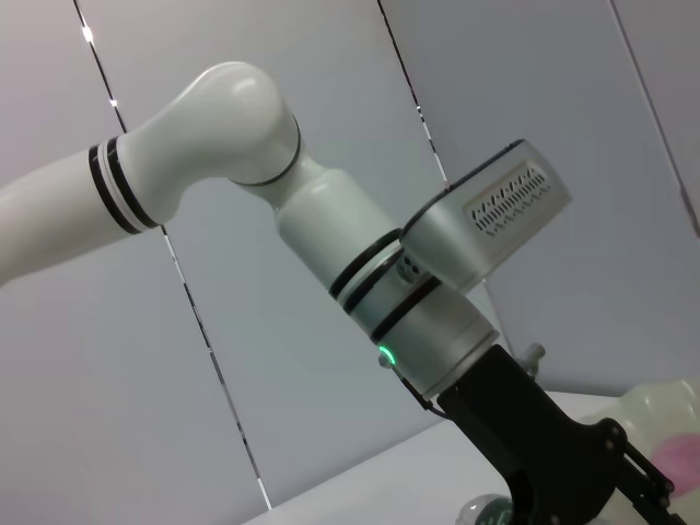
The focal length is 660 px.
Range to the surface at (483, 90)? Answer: Approx. 81.9 centimeters
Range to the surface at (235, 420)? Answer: Approx. 86.7 centimeters
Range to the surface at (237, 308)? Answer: Approx. 87.8 centimeters
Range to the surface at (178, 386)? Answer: Approx. 84.6 centimeters
